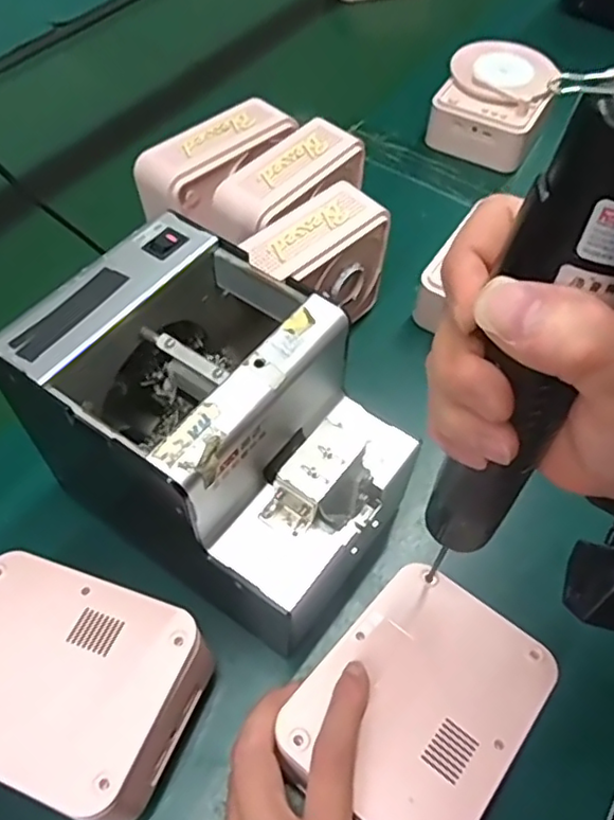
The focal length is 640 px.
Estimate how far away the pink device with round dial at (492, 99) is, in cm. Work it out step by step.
Edge pixels: (515, 42), (467, 162)
Real size ≈ 12.7 cm
Size in the image = sqrt((515 - 467)^2 + (162 - 42)^2) = 129 px
Distance = focal length * real size / size in the image = 640 * 12.7 / 129 = 63.0 cm
